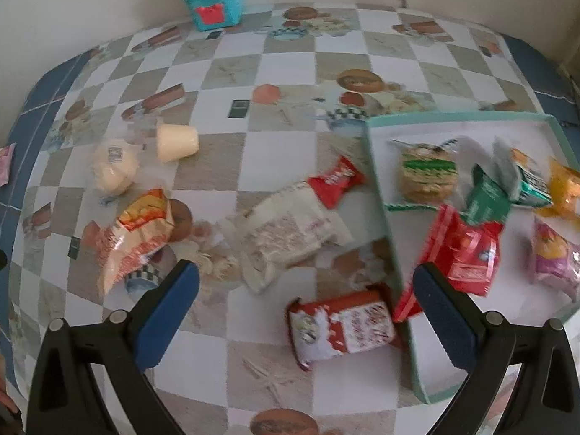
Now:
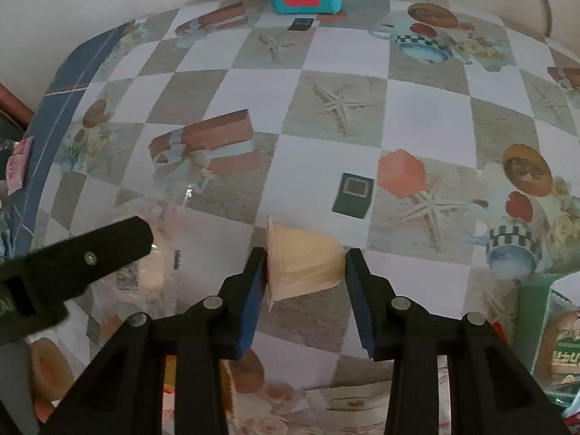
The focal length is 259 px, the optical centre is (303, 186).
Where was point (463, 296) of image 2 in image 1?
[314, 148]
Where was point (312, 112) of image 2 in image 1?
[217, 77]
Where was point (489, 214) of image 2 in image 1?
[325, 104]
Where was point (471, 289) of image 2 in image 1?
[319, 143]
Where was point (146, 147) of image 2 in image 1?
[119, 116]
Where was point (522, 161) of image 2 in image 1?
[354, 77]
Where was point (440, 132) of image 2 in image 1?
[291, 72]
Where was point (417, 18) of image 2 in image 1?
[288, 18]
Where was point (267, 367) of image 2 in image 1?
[193, 212]
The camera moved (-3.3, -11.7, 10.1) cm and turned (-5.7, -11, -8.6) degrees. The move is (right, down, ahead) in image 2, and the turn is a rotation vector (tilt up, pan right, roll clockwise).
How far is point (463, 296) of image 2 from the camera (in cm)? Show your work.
Same point in image 1: (314, 148)
Lens distortion: too large to triangulate
Depth ~ 11.9 cm
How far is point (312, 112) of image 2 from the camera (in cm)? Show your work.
Same point in image 1: (217, 77)
Lens distortion: too large to triangulate
Depth ~ 17.3 cm
